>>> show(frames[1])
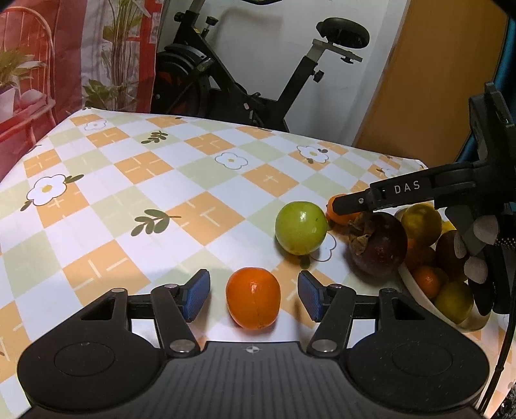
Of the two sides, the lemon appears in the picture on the right.
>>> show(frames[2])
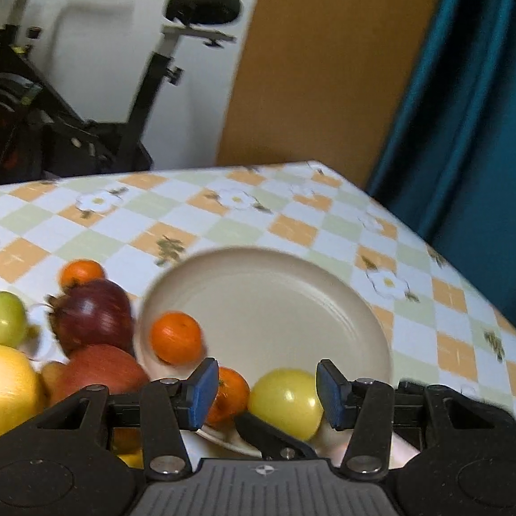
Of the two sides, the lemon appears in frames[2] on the left.
